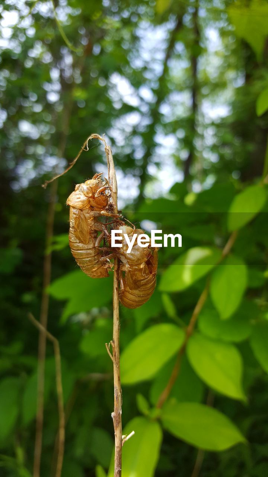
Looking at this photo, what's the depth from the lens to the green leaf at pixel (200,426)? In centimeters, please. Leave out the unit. 23.1
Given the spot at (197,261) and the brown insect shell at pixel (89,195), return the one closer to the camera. brown insect shell at pixel (89,195)
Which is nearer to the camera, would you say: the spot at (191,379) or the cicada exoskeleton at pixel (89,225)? cicada exoskeleton at pixel (89,225)
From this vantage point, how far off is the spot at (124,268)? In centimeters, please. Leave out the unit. 13.4
